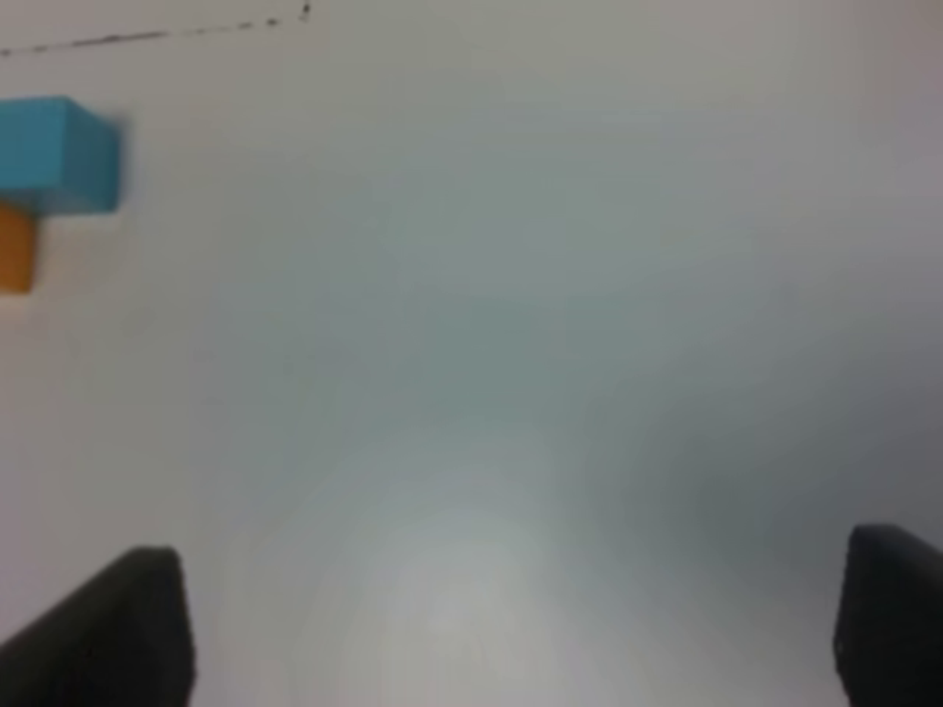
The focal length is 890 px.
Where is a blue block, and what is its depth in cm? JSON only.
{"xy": [61, 153], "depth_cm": 34.1}
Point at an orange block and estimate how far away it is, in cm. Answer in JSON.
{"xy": [18, 227], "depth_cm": 36.6}
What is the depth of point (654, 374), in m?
0.330
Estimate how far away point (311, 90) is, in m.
0.365
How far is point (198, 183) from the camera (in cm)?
36.7
